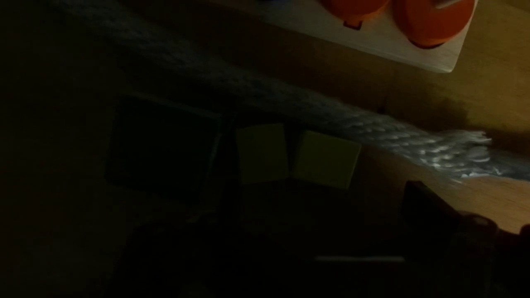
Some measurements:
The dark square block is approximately 41mm in width.
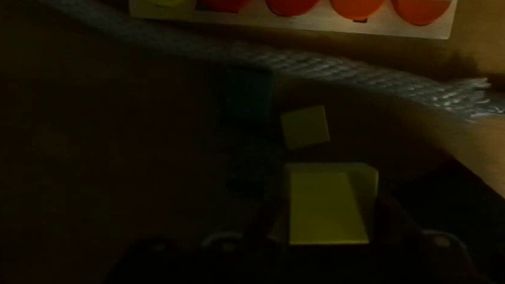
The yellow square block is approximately 31mm in width.
